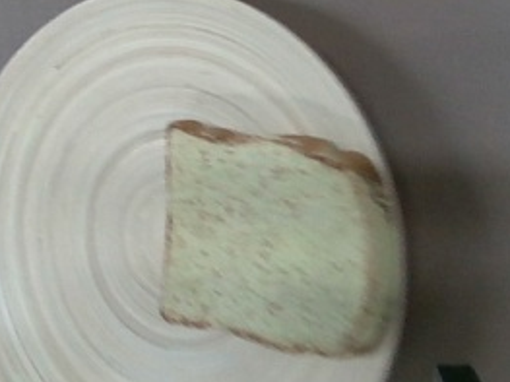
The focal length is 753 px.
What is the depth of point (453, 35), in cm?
39.1
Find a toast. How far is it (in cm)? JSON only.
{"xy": [274, 239], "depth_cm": 38.4}
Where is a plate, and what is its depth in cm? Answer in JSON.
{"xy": [84, 260], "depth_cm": 48.2}
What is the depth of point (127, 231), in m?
0.470
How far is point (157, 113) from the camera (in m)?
0.454
